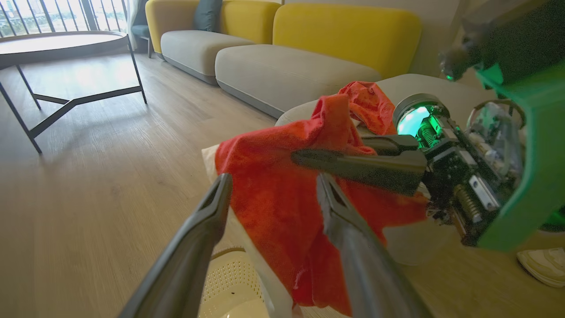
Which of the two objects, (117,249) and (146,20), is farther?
(146,20)

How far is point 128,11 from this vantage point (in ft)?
9.532

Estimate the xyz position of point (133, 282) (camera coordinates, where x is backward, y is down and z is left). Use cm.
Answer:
(-57.9, 36.1, 40.6)

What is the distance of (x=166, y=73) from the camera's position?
88.29 inches

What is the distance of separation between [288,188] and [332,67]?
1195 mm

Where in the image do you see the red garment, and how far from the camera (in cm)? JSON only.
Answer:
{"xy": [273, 198], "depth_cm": 16.3}

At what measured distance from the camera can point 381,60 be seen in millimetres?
1397

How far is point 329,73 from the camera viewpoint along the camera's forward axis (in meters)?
1.120

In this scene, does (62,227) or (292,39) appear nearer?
(62,227)

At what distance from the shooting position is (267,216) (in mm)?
161

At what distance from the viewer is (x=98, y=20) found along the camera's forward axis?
2845 mm

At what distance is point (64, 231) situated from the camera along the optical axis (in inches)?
27.51

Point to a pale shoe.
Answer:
(543, 264)

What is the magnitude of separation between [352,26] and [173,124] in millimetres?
1350

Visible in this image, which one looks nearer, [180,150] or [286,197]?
[286,197]

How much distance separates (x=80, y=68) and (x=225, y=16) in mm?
1620

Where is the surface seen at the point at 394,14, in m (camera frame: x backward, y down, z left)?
(-1.296, -0.848, -0.703)

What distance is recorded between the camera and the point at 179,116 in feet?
4.714

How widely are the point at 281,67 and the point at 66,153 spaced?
3.953 feet
